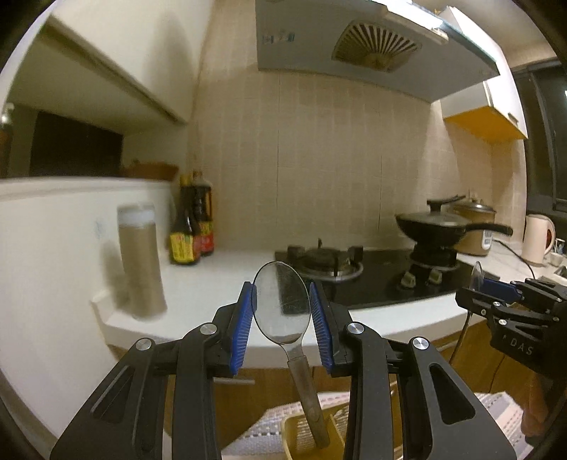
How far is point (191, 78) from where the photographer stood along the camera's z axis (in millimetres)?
646

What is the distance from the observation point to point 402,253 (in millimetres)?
773

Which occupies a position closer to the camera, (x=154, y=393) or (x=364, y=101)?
(x=154, y=393)

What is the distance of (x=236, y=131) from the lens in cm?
78.0

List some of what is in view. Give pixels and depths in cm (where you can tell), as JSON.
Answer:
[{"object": "tan utensil basket", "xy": [298, 437]}, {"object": "metal spoon", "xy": [282, 304], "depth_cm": 11.1}, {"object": "kettle", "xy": [537, 239]}]

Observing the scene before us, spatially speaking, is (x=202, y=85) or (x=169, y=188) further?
(x=202, y=85)

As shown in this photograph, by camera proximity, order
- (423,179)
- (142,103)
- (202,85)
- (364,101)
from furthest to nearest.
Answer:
(423,179) → (364,101) → (202,85) → (142,103)

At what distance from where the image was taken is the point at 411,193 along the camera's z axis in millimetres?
885

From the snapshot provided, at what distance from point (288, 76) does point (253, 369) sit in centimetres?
99.8

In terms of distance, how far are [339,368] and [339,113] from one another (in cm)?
94.6

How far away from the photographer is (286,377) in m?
0.321

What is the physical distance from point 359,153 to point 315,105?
0.881 ft

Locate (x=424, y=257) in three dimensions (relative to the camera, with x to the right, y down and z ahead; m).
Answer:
(0.486, 0.078, 0.639)

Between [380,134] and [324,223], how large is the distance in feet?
1.575

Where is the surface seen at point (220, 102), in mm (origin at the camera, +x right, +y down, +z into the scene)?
(-258, -546, 749)

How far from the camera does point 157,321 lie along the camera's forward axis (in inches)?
12.56

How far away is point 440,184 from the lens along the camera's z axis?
89.0cm

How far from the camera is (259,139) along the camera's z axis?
0.795 meters
